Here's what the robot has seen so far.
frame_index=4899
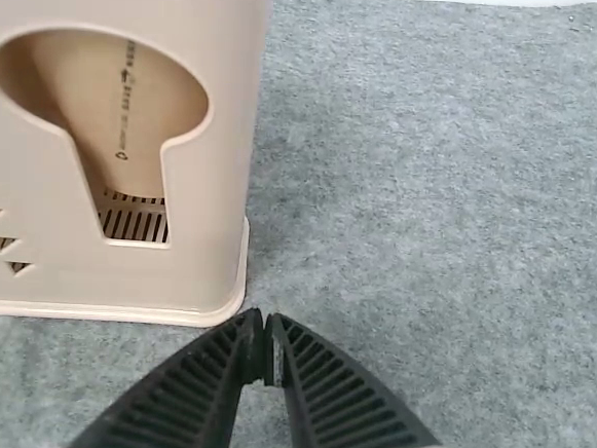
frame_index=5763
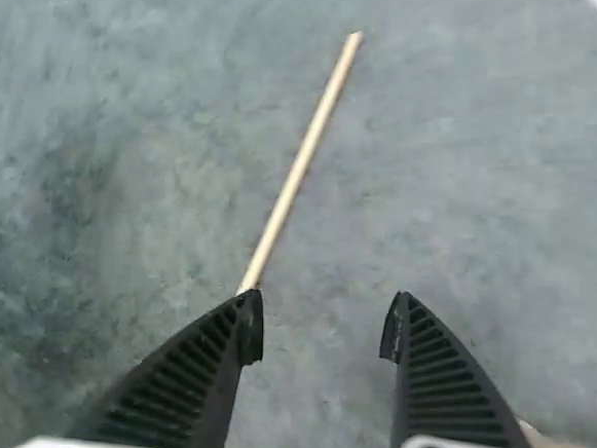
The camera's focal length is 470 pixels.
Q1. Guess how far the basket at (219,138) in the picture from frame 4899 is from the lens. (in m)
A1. about 0.118 metres

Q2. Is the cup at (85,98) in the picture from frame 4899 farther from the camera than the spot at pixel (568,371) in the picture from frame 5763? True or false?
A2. false

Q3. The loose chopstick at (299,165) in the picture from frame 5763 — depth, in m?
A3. about 0.262 metres

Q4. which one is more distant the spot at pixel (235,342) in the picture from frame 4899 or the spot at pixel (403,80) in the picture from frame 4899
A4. the spot at pixel (403,80) in the picture from frame 4899

